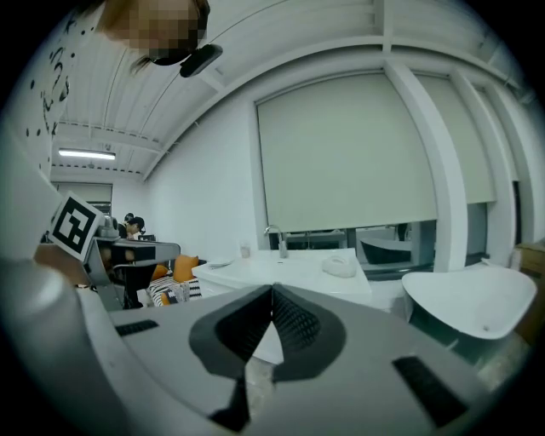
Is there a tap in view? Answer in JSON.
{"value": true}
